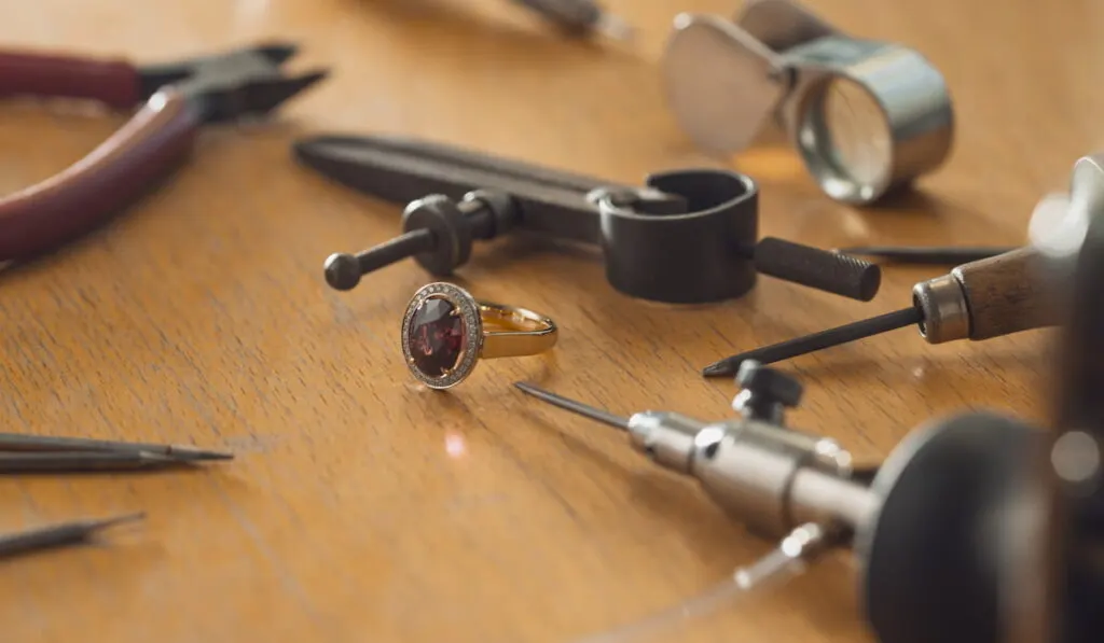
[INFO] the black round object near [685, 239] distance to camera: 30.8cm
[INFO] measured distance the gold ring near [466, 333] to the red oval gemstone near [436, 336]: 0.5cm
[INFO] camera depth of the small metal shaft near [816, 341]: 29.3cm
